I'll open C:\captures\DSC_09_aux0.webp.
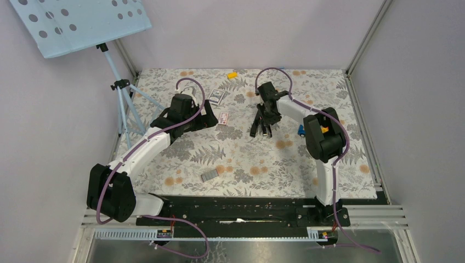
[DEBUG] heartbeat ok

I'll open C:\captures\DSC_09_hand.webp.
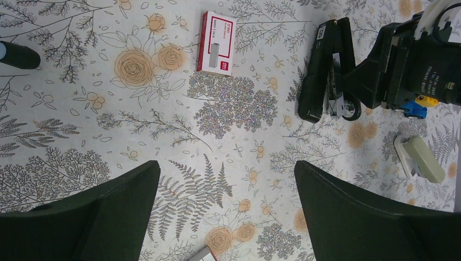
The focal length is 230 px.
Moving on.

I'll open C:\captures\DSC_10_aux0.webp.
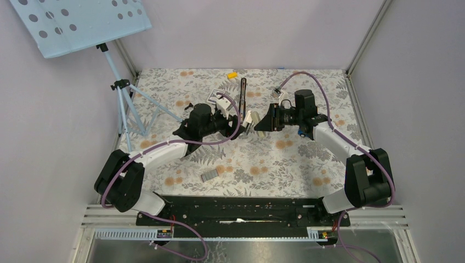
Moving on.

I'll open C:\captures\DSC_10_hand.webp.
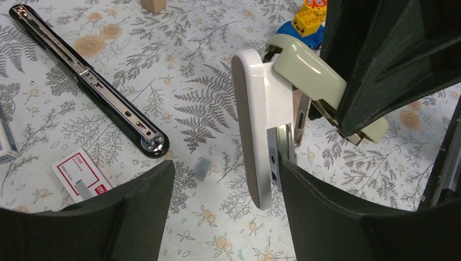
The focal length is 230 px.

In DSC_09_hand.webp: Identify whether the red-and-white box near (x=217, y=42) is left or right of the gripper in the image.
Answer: left
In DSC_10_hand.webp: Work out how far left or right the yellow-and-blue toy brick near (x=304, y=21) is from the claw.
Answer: 4.6 inches right
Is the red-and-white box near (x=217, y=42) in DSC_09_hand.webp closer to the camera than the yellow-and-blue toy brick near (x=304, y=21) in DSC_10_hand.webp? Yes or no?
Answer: yes
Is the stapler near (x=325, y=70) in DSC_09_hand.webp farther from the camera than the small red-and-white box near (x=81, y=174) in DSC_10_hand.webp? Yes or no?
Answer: yes
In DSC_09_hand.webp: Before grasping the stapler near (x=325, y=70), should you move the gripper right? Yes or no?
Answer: yes
